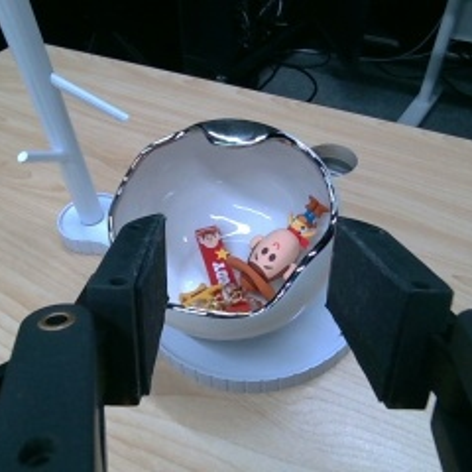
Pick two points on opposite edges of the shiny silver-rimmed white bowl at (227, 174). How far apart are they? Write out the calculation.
Physical size ≈ 13.1 cm
Edges: (181, 132), (282, 326)
Size in pixels = √((282 − 181)² + (326 − 132)²) = 219 px
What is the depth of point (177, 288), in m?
0.288
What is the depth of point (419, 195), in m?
0.362
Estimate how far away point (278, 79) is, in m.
1.787
